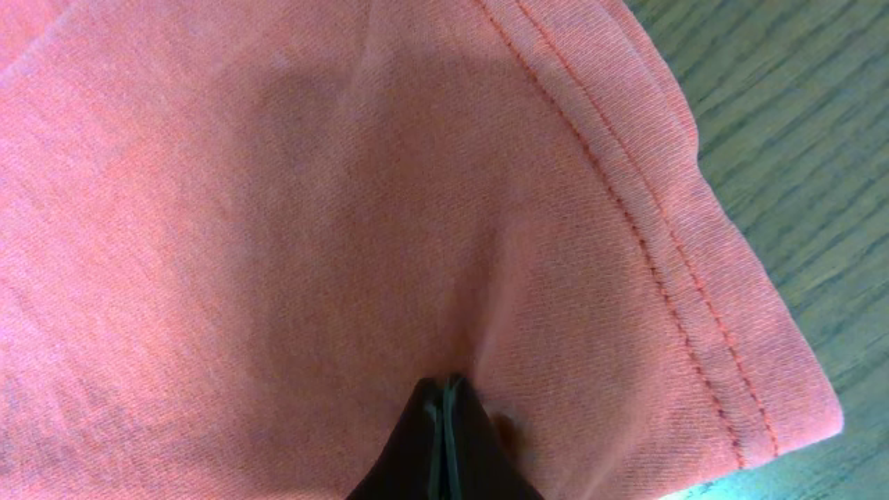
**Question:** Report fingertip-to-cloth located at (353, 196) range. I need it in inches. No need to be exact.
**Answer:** Measured at the fingertips, my distance to the cloth is 2 inches.

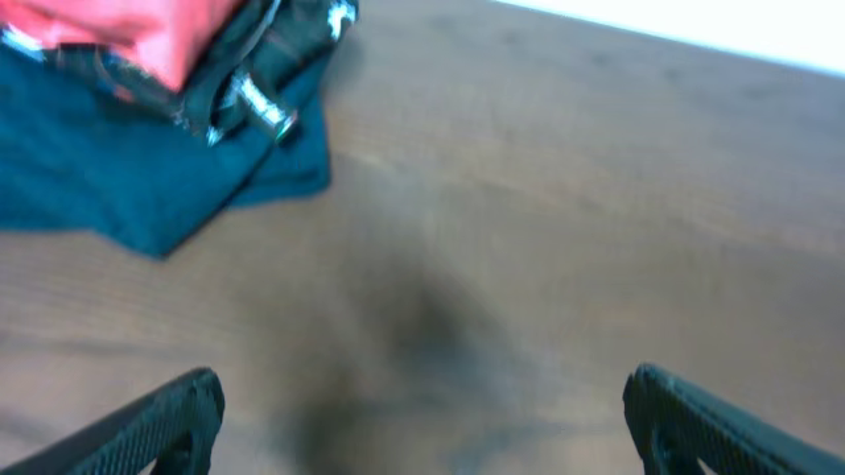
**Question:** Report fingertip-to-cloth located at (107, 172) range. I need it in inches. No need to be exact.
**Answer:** Measured at the fingertips, my distance to the cloth located at (107, 172) is 10 inches.

